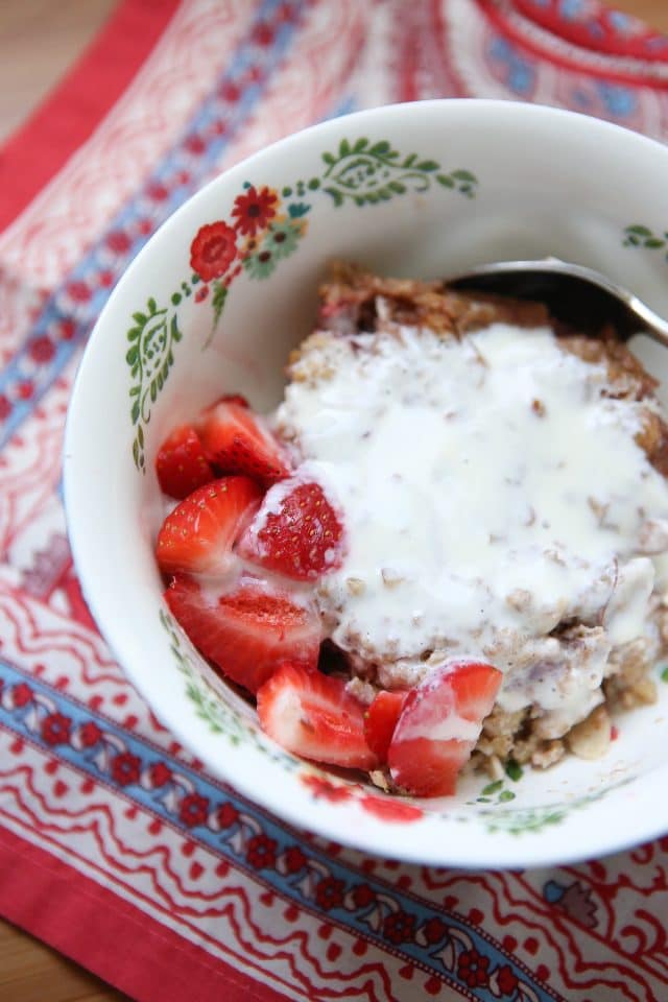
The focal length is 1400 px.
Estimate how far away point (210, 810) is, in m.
0.301
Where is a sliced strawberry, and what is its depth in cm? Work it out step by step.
Position in the image: (245, 628)
Opposite edges: (167, 602), (317, 651)
Span in pixels = sqrt((317 - 167)^2 + (651 - 602)^2) = 158 px
True span ≈ 3.0 cm
Depth = focal length * true span / span in pixels = 1400 * 3.0 / 158 = 26.6 cm
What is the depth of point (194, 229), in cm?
27.0
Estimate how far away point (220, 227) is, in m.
0.274
